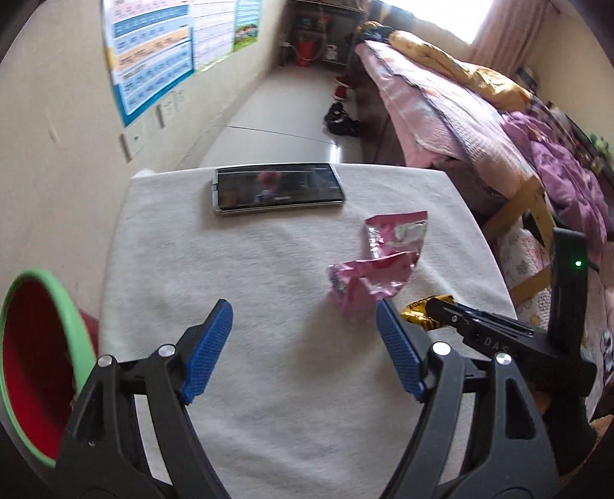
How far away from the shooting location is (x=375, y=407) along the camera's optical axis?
0.172m

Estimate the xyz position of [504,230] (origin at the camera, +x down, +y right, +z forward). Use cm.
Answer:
(-2.9, 51.8, 45.3)

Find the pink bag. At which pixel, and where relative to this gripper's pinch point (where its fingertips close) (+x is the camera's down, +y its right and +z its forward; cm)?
[368, 280], offset (0.1, 5.7, 7.6)

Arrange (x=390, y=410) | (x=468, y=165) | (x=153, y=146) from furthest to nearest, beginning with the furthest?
(x=153, y=146)
(x=468, y=165)
(x=390, y=410)

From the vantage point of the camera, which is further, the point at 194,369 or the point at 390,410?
the point at 390,410

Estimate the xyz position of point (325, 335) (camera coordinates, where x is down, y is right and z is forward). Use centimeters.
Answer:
(8.7, 1.8, 20.6)

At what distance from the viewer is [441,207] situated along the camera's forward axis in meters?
0.331

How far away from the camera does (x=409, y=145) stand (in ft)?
1.746

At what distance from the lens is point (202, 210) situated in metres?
0.255

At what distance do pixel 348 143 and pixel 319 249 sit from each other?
3.542 feet

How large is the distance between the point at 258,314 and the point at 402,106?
722 millimetres

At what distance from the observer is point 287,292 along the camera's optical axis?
22.3 centimetres

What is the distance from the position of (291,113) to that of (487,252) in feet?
4.243

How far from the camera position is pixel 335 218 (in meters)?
0.280

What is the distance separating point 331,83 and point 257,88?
662 millimetres

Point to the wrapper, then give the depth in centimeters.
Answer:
(421,312), 19.7 centimeters

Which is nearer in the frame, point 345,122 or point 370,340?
point 370,340

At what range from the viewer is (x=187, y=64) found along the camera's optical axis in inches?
22.26

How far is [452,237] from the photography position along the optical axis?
300mm
